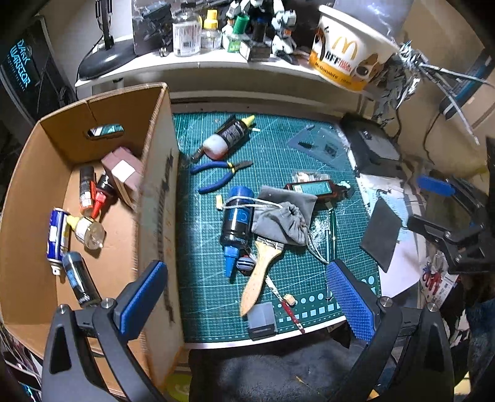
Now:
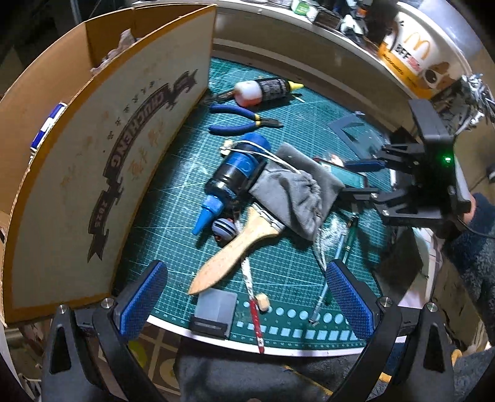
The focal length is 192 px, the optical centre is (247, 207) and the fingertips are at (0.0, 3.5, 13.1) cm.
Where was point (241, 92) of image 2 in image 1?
[210, 149]
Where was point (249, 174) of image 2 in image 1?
[247, 221]
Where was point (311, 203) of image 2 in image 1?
[296, 224]
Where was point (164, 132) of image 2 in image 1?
[170, 211]
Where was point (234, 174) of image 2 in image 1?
[237, 226]
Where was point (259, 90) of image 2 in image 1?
[224, 142]
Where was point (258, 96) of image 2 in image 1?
[225, 147]
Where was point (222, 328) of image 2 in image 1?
[271, 328]
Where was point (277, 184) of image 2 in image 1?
[269, 219]
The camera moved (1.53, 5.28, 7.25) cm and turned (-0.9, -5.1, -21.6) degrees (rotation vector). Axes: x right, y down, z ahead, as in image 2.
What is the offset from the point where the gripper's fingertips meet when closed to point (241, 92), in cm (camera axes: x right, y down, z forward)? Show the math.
Same point in image 1: (210, 149)
Lens distortion: too large to triangulate
Depth ~ 24.1 cm
Right of the camera ~ -0.9 cm
Down from the camera ~ -16.5 cm
Offset = (right, down, depth) - fingertips = (-0.9, -16.5, 24.1) - (0.0, 3.5, 13.1) = (-0.9, -20.0, 11.0) cm
Between the fingers? no
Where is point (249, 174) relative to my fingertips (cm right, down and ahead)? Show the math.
Same point in image 1: (247, 221)
Lens distortion: small
With the camera's turn undone = (247, 221) rotated by (0.9, 5.1, 21.6) degrees = (259, 220)
Shift in y = 220 - 174 = 46 px
Pixels from centre = 220 - 207 = 13 px
Depth = (focal length * move down - pixels from centre * move ahead) / shift = (192 * 5.28 - 13 * 7.25) / 46 = (1013.76 - 94.25) / 46 = 919.51 / 46 = 20.0 cm
Right of the camera = (x - centre x) * depth / focal length = (249 - 247) * 20.0 / 192 = 0.2 cm
Down from the camera = (y - centre y) * depth / focal length = (174 - 207) * 20.0 / 192 = -3.4 cm
Offset = (right, down, depth) - fingertips = (0.2, -3.4, 20.0) - (0.0, 3.5, 13.1) = (0.2, -6.9, 6.9) cm
Between the fingers? no
